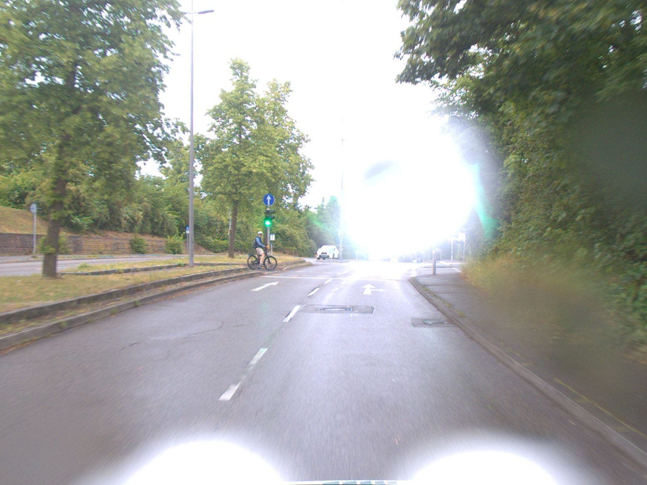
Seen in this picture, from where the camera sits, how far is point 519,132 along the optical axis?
1842cm

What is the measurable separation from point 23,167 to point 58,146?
5.18 ft

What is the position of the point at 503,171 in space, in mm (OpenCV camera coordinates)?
(6649, -2523, 23996)

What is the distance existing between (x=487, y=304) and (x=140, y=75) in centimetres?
911

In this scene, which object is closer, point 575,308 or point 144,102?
point 575,308

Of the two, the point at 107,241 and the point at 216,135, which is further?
the point at 107,241

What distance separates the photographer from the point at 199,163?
1418 inches

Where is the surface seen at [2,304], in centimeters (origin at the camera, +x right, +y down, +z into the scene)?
(-523, 96, 1077)

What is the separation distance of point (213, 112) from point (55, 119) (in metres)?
19.6

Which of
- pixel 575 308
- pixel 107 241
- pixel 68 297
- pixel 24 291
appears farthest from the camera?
pixel 107 241

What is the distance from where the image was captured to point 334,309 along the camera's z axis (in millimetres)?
15166

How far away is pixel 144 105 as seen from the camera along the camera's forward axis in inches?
599

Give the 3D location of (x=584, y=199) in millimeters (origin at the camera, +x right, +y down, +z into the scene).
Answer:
(5376, -851, 13309)

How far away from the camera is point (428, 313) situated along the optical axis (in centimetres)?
1412

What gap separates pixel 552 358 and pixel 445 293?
32.6 feet

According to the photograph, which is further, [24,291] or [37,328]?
[24,291]

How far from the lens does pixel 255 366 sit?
7.79 m

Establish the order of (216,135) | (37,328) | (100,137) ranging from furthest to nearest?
(216,135)
(100,137)
(37,328)

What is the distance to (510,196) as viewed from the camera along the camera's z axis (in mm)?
20459

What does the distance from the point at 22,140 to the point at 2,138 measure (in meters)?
0.52

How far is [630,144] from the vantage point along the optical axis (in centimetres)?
1182

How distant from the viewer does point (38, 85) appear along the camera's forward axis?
15.9 meters

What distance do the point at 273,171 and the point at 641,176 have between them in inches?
1044
